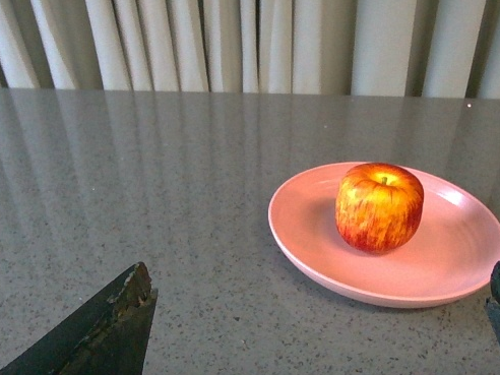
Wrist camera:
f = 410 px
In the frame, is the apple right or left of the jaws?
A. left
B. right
B.

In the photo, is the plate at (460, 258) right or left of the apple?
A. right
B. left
A.

